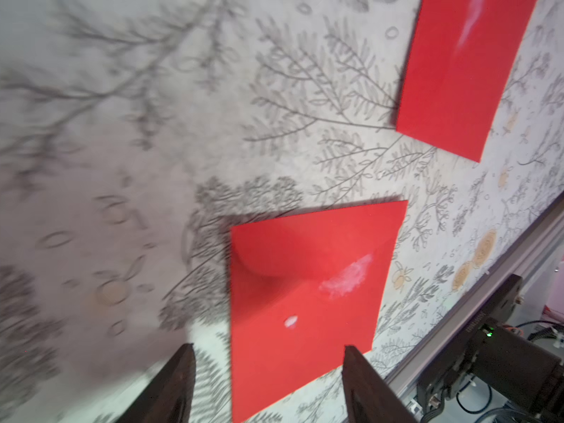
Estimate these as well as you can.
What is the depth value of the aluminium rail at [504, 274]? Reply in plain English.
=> The camera is 28.0 centimeters from the aluminium rail at [504, 274].
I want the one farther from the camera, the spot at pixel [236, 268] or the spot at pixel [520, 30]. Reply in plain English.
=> I think the spot at pixel [520, 30].
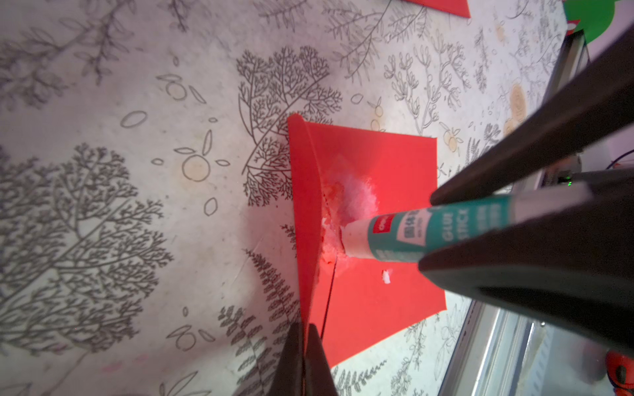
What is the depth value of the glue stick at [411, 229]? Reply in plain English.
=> The camera is 6.9 centimeters from the glue stick at [411, 229].
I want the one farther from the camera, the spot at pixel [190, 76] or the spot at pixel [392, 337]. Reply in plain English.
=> I think the spot at pixel [392, 337].
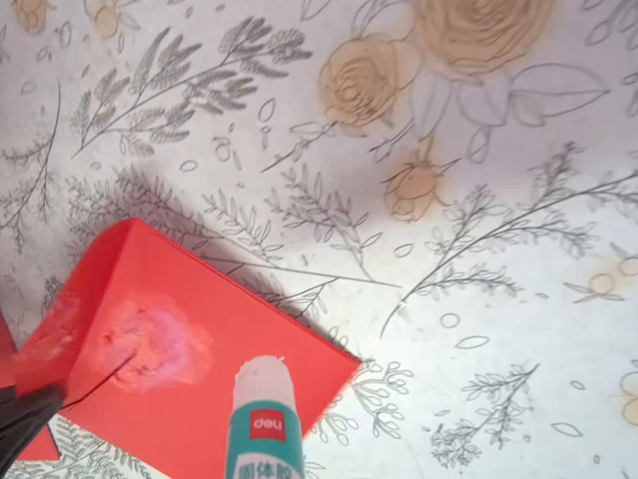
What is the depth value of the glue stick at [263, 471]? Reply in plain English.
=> The camera is 8.8 centimeters from the glue stick at [263, 471].
